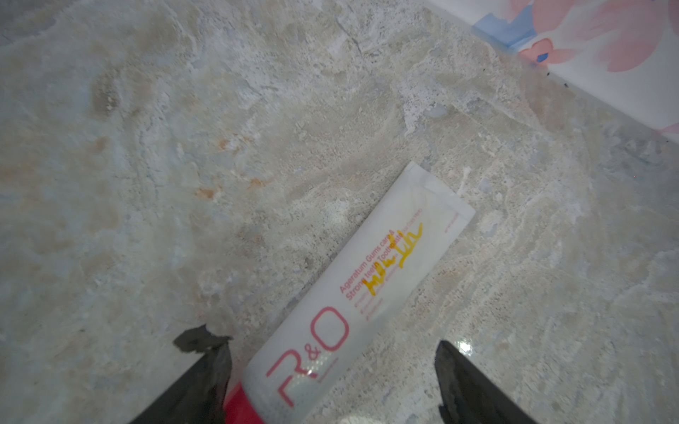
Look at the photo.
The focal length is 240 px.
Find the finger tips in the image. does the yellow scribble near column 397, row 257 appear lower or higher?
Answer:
The yellow scribble near column 397, row 257 is higher in the image.
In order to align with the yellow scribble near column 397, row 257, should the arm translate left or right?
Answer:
Relative to my fingers, the yellow scribble near column 397, row 257 is on my right.
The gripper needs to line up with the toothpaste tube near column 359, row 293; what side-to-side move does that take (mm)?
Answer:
The lateral offset of the toothpaste tube near column 359, row 293 from the gripper fingertips is 13 millimeters right.
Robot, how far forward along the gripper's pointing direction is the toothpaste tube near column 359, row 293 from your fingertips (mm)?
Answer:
The along-axis distance from the fingertips to the toothpaste tube near column 359, row 293 works out to 32 millimeters.
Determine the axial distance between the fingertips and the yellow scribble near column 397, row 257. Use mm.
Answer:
Measured along the approach axis, the fingertips are short of the yellow scribble near column 397, row 257 by 52 millimeters.
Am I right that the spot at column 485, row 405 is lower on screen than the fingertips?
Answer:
Yes.
